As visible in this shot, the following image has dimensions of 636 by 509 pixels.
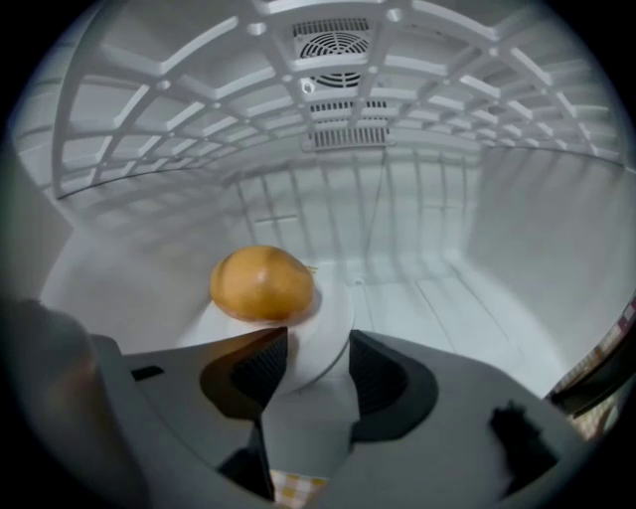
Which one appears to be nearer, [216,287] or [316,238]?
[216,287]

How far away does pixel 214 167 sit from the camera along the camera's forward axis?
0.149m

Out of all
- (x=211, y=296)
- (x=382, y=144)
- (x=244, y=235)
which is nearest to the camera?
(x=382, y=144)

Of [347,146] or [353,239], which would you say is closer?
[347,146]

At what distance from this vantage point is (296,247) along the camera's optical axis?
8.01 inches

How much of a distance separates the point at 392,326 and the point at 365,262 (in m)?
0.095

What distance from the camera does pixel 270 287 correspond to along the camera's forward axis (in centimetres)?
9.8

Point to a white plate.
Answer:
(328, 323)

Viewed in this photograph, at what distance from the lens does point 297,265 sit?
12.1cm

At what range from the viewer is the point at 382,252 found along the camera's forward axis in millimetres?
194

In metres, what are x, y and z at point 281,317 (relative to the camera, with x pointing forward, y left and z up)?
(0.120, 0.032, -0.054)

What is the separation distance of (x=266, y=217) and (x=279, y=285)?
0.119 m

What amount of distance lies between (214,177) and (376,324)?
0.249m

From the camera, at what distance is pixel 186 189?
12.3cm

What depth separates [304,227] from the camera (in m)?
0.190

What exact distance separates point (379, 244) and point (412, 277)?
0.198 ft

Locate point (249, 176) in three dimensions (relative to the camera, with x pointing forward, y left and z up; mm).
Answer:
(163, 85, 96)

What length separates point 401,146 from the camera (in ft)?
0.439

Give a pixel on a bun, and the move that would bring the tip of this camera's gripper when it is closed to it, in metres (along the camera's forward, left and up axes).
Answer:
[260, 283], offset (-0.010, 0.033, 0.033)
